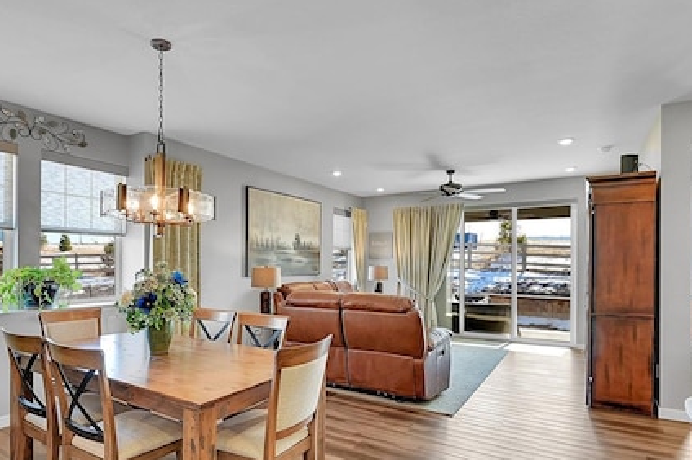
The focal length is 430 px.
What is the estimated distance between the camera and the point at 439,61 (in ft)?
10.1

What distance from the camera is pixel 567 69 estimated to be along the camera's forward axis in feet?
10.7

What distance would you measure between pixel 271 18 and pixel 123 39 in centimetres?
95

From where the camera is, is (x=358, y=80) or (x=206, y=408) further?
(x=358, y=80)

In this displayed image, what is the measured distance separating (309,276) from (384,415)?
3.68 metres

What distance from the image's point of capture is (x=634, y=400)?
3.91m

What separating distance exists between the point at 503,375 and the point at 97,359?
15.2ft

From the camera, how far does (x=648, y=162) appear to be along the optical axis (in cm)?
486

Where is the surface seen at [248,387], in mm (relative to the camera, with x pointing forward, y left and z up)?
(1884, 448, -722)

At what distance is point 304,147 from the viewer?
5180 millimetres

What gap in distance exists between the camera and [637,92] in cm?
372

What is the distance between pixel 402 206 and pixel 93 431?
23.9ft

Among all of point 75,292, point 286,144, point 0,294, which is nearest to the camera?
point 0,294

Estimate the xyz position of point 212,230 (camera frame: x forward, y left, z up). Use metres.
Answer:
(5.18, 1.64, -0.02)

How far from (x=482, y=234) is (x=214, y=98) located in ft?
19.2

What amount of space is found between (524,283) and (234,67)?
252 inches

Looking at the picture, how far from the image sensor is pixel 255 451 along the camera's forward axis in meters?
1.89

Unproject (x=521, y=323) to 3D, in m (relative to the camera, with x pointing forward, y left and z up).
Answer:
(7.69, -3.00, -1.66)

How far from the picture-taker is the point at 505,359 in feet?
19.9

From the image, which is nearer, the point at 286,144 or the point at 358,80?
the point at 358,80

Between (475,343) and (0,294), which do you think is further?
(475,343)

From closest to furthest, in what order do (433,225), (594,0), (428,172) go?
(594,0) < (428,172) < (433,225)

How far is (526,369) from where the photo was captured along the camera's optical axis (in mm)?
5495
